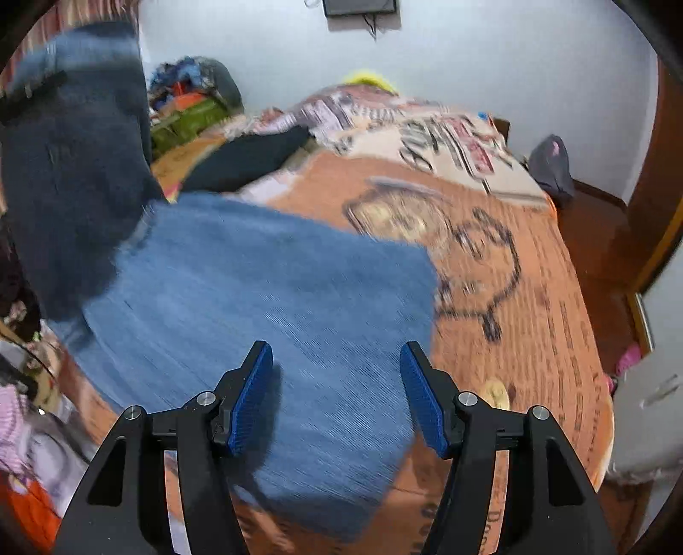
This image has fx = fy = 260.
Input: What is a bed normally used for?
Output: A bed is normally used for sleeping or resting.
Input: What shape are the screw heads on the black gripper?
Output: Round
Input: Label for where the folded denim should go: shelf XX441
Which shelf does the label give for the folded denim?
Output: Shelf XX441
Input: Tell me how far into the scene the point at (x=231, y=320) sits, measured from the camera. Round it. Use a full sentence.
Output: The depth of the point at (x=231, y=320) is 0.15 m.
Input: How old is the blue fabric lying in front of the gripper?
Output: The photo can't show how old the fabric is.
